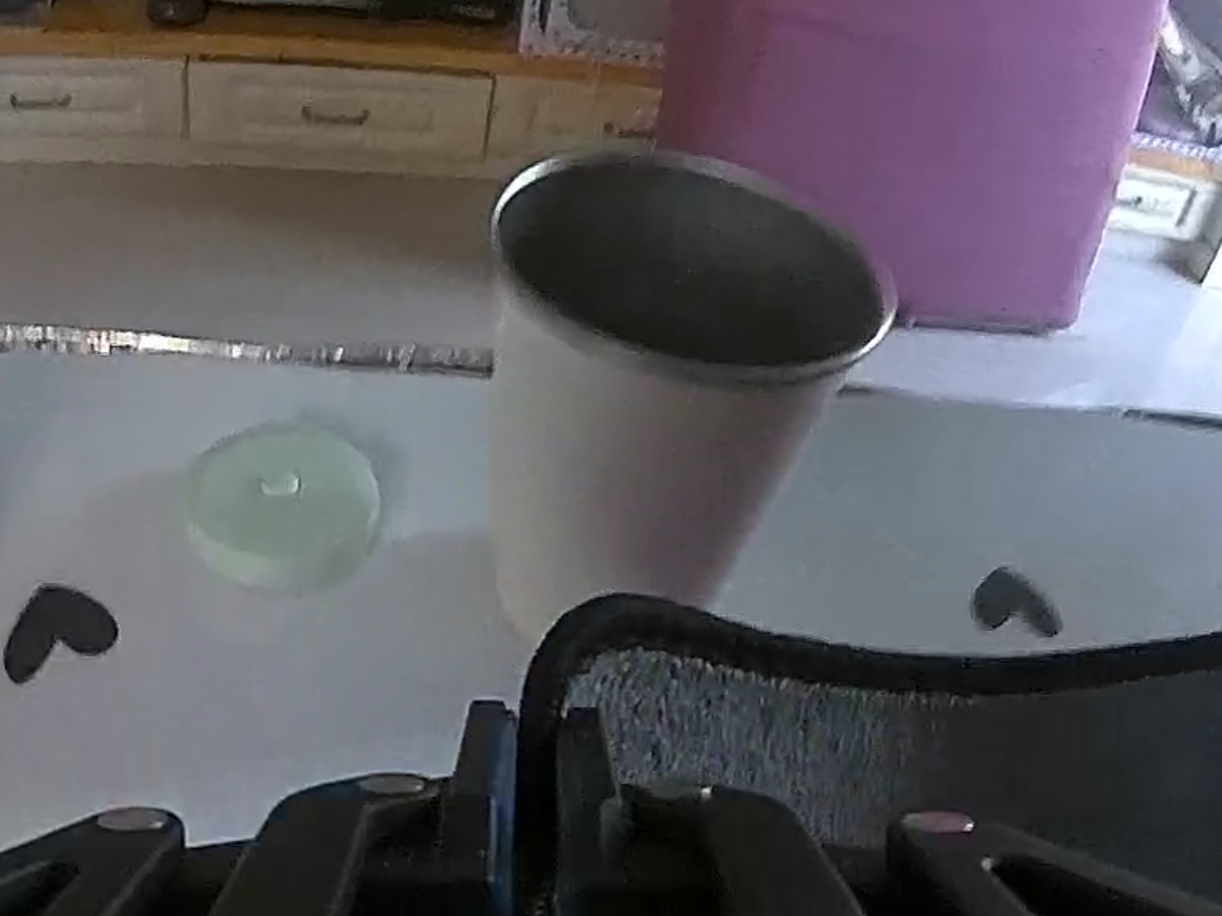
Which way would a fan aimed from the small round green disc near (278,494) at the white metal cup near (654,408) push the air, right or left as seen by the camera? right
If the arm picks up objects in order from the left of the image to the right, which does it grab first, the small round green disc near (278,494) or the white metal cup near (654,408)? the small round green disc
